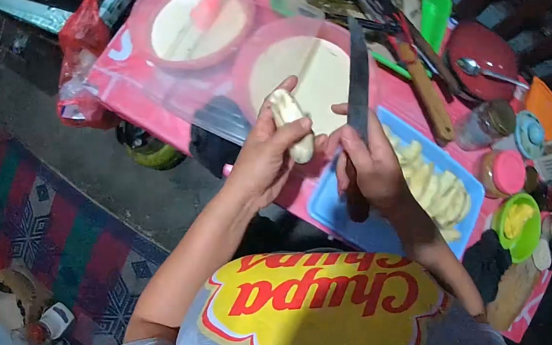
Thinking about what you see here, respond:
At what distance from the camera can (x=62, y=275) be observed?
122.5 centimetres

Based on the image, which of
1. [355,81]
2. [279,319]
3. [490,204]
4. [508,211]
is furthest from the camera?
[490,204]

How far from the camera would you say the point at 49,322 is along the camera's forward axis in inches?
43.03

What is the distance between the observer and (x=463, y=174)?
0.519 meters

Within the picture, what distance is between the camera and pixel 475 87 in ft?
1.696

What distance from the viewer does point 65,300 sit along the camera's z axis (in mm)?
1193

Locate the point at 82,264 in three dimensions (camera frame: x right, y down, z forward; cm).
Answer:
(-96.3, 46.4, 123.8)

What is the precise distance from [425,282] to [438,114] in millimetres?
374

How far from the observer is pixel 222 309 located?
219mm

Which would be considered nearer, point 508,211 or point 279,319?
point 279,319

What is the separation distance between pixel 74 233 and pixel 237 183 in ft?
4.537

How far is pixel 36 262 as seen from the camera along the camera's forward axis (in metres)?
1.222

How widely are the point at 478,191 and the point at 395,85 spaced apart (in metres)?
0.272

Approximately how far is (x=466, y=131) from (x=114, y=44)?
0.759 meters

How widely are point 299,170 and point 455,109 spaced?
38.6cm

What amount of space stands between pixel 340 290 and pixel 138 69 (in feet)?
1.859

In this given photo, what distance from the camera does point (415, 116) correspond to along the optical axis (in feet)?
1.808

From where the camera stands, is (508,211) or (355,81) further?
(508,211)

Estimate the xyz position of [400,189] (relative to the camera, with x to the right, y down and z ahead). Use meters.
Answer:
(0.133, 0.017, 0.304)

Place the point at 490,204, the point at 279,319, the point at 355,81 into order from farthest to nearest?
1. the point at 490,204
2. the point at 355,81
3. the point at 279,319

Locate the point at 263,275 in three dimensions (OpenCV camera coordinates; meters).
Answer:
(-0.010, 0.089, 0.251)

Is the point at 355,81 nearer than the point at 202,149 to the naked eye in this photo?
Yes

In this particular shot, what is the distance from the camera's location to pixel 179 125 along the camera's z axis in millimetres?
529
